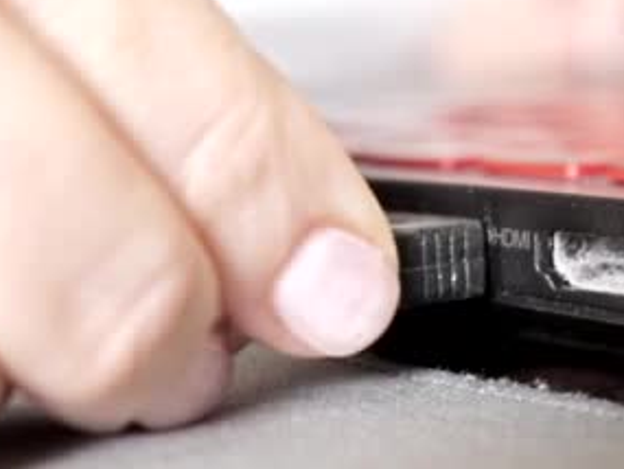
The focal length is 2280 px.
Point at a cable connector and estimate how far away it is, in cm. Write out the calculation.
Pixel: (438, 257)
Endpoints: (390, 211), (478, 296)
Size in pixels = sqrt((478 - 390)^2 + (296 - 211)^2) = 122 px
Actual size ≈ 1.7 cm
Depth = focal length * actual size / size in pixels = 2280 * 1.7 / 122 = 31.8 cm
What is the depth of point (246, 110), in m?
0.288
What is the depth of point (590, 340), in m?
0.309
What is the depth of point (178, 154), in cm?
28.3
